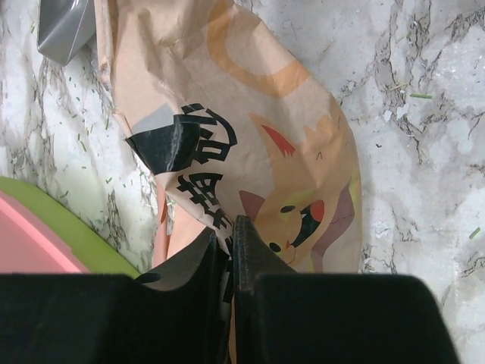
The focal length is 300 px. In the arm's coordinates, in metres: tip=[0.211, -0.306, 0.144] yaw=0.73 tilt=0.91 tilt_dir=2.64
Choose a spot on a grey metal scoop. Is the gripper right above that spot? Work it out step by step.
Grey metal scoop: pixel (66, 20)
Where the gripper would land: (292, 202)
Offset right in the image ≈ -0.256 m
Offset up in the image ≈ 0.202 m
Image right, in the arm's axes = (cos(yaw), sin(yaw)) = (cos(0.73), sin(0.73)) = (0.745, 0.667)
Image up, in the arm's axes = (-sin(yaw), cos(yaw)) = (-0.667, 0.745)
Move = offset right × image right + offset up × image up = -0.256 × (0.745, 0.667) + 0.202 × (-0.667, 0.745) = (-0.325, -0.020) m
New position = tip + move = (0.211, -0.306) + (-0.325, -0.020) = (-0.114, -0.326) m
Distance to move = √((-0.325)² + (-0.020)²) = 0.326 m
Lined up (within 0.02 m)? 0.326 ≥ 0.02, so no
